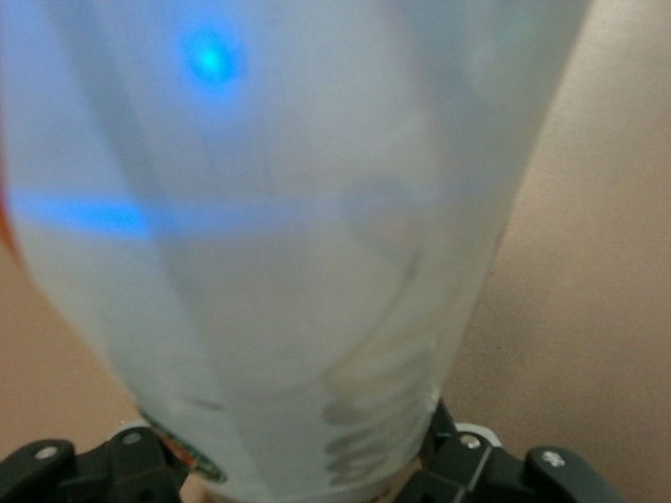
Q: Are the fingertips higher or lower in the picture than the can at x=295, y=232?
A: The fingertips are lower in the picture.
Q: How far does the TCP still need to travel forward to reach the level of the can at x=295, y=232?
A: 2.8 centimeters in the pointing direction.
